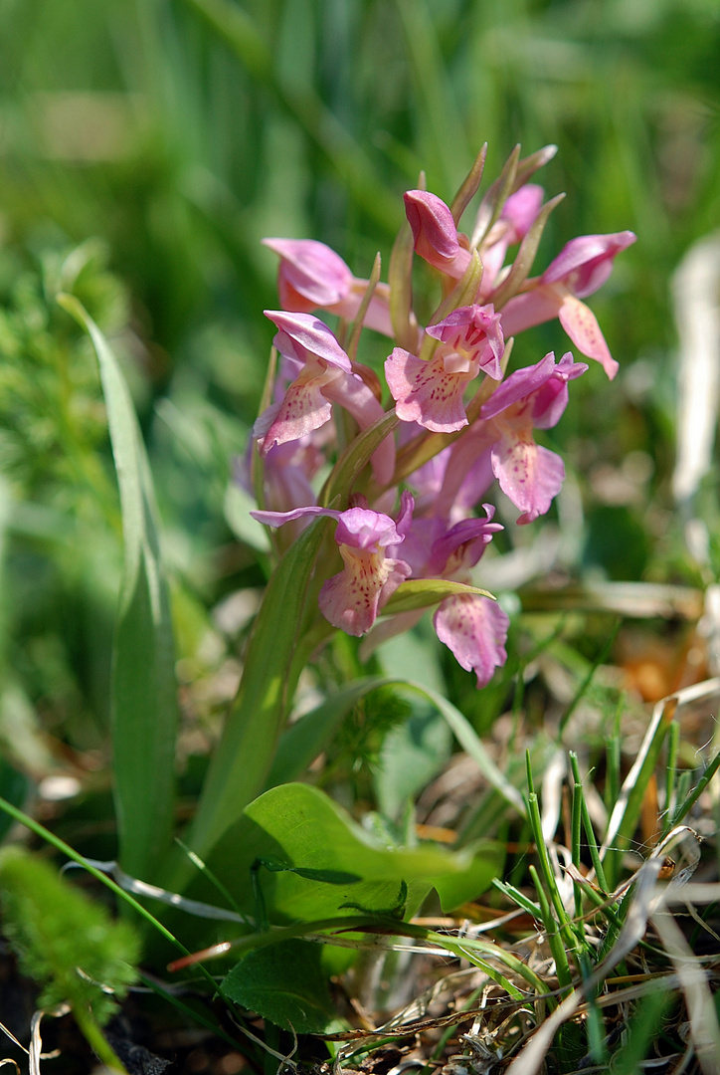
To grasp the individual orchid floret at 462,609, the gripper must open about 14 mm.
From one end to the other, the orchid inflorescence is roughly 57 mm.
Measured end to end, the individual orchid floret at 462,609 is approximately 19 mm.
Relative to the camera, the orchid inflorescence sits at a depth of 126 mm.
